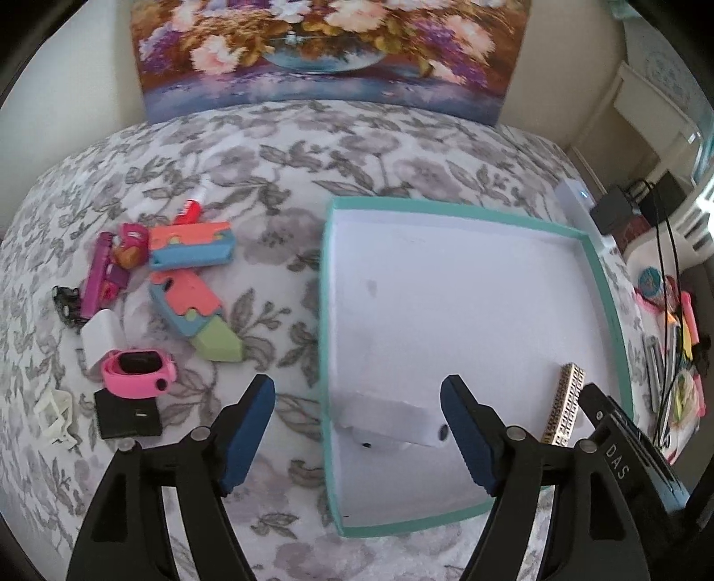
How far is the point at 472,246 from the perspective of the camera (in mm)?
227

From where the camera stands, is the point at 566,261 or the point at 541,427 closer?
the point at 541,427

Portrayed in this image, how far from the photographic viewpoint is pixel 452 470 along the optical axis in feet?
0.515

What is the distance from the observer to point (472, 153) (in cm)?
29.2

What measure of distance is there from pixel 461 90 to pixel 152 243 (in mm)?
433

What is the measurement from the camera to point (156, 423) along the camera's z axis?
5.68 inches

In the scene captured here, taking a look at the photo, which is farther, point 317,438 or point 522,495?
point 317,438

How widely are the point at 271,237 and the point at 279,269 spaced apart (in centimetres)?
3.3

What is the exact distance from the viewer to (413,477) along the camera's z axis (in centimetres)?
15.4

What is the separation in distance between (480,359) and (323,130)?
0.298m

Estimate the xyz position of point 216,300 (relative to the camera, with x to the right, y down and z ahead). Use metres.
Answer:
(-0.098, -0.005, 0.175)

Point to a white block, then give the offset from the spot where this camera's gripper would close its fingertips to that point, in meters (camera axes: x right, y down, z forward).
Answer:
(393,418), offset (0.019, 0.020, -0.003)

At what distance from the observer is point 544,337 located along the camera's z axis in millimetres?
201

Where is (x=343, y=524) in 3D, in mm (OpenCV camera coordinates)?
(-8, 143, 139)

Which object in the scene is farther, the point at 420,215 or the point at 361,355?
the point at 420,215

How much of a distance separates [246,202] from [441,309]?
195 millimetres

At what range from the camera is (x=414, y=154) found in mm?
275

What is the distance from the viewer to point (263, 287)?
0.653 feet
